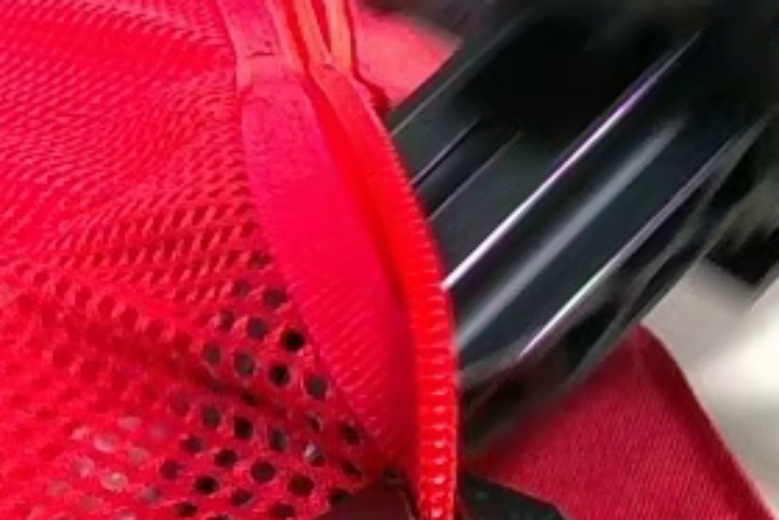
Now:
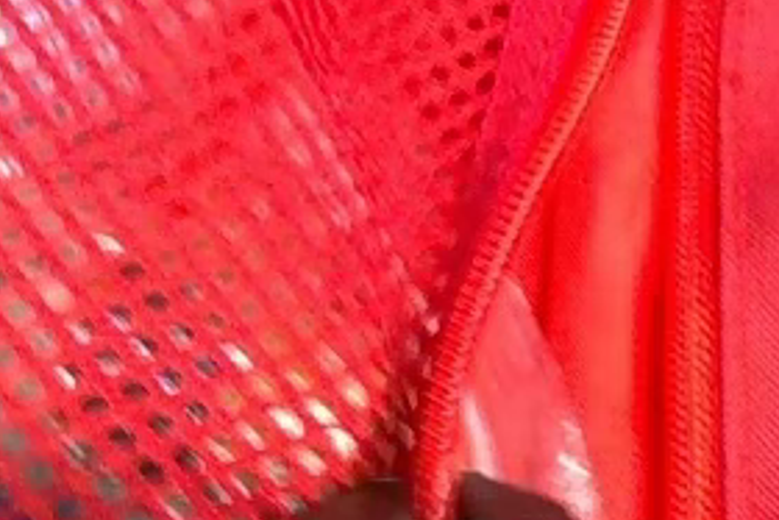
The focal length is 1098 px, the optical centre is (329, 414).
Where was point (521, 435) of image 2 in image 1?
out of view
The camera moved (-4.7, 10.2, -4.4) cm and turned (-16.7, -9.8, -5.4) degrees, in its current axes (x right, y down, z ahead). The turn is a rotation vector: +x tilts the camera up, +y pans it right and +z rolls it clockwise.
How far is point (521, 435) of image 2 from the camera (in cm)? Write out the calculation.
Match in image 1: out of view, so can't triangulate
Estimated depth ~ 9.9 cm
